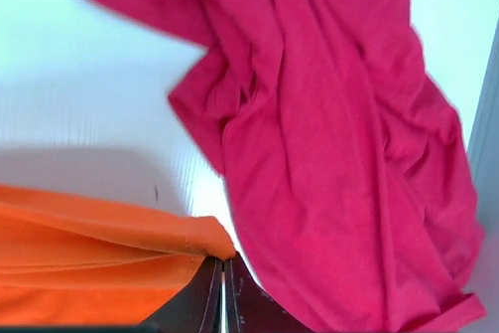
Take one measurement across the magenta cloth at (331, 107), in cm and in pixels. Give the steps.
True size ≈ 18.5 cm
Opposite edges: (224, 176), (421, 50)
Size in the image = sqrt((421 - 224)^2 + (176 - 50)^2) = 234 px
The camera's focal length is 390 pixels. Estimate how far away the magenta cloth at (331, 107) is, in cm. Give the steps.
Depth = focal length * true size / size in the image = 390 * 18.5 / 234 = 30.8 cm
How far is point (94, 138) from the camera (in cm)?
29.9
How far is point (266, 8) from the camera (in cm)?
27.3
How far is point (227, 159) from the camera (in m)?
0.31
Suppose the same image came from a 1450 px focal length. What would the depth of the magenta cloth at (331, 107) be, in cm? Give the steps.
Depth = focal length * true size / size in the image = 1450 * 18.5 / 234 = 114.6 cm
